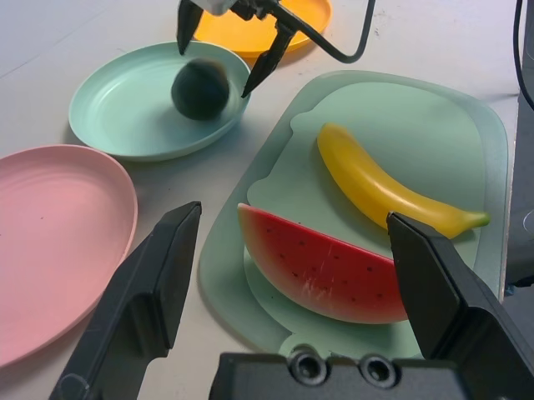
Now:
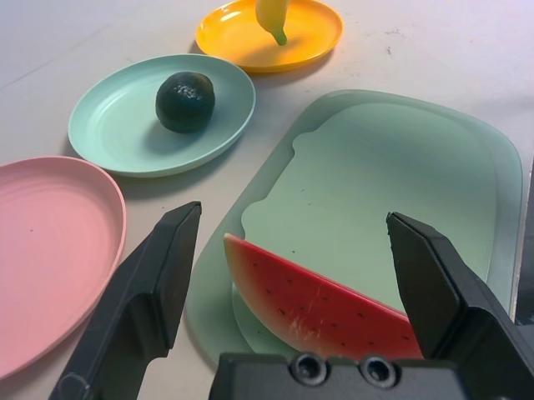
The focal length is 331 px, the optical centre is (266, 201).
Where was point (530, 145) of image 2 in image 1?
[514, 116]
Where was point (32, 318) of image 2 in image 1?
[53, 297]
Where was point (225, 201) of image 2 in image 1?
[230, 180]
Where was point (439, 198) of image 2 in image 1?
[432, 169]
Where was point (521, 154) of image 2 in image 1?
[505, 125]
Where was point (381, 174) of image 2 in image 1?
[377, 149]
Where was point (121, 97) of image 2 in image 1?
[118, 85]
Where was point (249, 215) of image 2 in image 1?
[253, 192]
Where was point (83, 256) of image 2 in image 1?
[96, 237]
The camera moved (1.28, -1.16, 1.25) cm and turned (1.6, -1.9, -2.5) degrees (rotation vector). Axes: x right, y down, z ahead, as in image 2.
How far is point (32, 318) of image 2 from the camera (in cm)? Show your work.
Match in image 1: (53, 297)
Lens distortion: small
Corrected for the turn = (53, 297) rotated by (-1.6, 1.9, 2.5) degrees = (62, 296)
Parallax in x = 62 - 32 = 30 px
Pixels from centre = 62 - 266 = -204 px
Depth = (focal length * move right - pixels from centre * move ahead) / parallax = (331 * 1.28 - (-204) * 1.25) / 30 = (423.68 - (-255)) / 30 = 678.68 / 30 = 22.6 cm
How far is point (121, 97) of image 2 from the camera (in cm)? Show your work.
Match in image 1: (118, 85)
Lens distortion: small
Corrected for the turn = (118, 85) rotated by (-1.6, 1.9, 2.5) degrees = (137, 91)
Parallax in x = 137 - 121 = 16 px
Pixels from centre = 137 - 266 = -129 px
Depth = (focal length * move right - pixels from centre * move ahead) / parallax = (331 * 1.28 - (-129) * 1.25) / 16 = (423.68 - (-161.25)) / 16 = 584.93 / 16 = 36.6 cm
